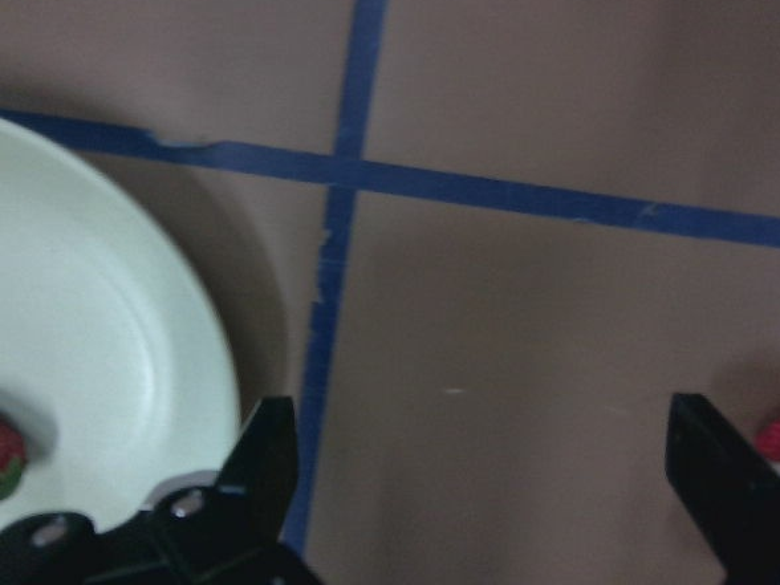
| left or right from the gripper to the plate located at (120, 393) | Left |
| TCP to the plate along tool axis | 5.3 cm |
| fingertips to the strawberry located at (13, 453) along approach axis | 5.1 cm |
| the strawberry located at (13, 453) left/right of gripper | Left |
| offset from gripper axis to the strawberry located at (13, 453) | Left: 16.4 cm and down: 4.1 cm |
